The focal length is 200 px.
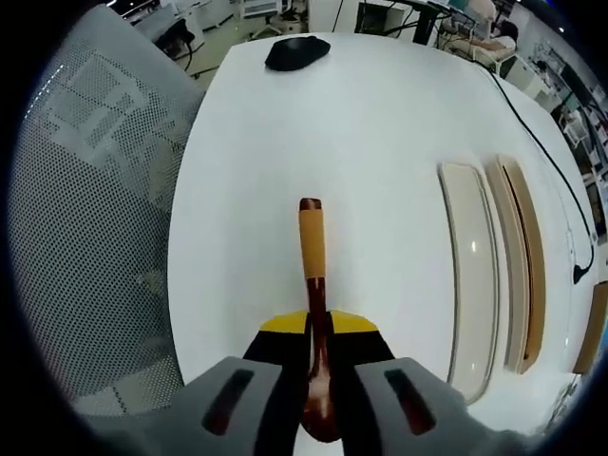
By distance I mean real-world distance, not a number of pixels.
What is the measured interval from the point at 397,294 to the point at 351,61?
12.17 inches

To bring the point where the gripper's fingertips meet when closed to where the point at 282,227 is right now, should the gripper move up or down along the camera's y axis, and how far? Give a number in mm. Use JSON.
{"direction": "up", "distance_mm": 51}

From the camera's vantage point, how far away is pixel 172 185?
183 millimetres

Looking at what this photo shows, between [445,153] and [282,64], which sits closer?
[445,153]

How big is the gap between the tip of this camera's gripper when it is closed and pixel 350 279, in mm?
23

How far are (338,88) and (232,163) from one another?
0.498 feet

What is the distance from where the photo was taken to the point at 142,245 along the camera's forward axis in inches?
5.56

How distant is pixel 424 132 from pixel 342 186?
0.120m

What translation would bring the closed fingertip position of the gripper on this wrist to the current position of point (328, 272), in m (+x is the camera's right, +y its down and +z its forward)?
(-0.001, -0.020, 0.011)

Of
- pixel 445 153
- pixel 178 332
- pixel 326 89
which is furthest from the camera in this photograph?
pixel 326 89

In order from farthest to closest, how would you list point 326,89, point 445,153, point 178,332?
point 326,89
point 445,153
point 178,332

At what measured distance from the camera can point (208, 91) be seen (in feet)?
0.704

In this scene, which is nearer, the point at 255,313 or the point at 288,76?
the point at 255,313

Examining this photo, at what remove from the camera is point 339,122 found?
181mm

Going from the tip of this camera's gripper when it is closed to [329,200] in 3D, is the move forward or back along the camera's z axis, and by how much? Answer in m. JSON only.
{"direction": "forward", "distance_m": 0.028}

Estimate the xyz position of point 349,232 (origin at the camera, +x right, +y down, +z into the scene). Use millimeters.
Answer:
(27, 8, 147)

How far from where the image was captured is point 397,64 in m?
0.227

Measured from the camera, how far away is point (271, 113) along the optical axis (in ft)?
0.617

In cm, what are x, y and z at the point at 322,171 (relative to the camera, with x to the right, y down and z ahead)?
(0.8, -4.2, 16.4)

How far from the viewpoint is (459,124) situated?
0.605 feet

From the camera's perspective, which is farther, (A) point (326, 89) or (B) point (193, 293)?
(A) point (326, 89)

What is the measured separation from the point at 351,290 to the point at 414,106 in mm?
219

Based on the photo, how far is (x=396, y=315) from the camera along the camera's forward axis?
127 mm

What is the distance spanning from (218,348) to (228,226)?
0.100 meters

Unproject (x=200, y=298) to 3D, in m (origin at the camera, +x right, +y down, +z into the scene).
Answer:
(-0.090, 0.062, 0.134)

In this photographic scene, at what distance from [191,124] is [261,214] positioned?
0.587 ft

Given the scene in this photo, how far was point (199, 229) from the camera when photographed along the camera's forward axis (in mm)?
152
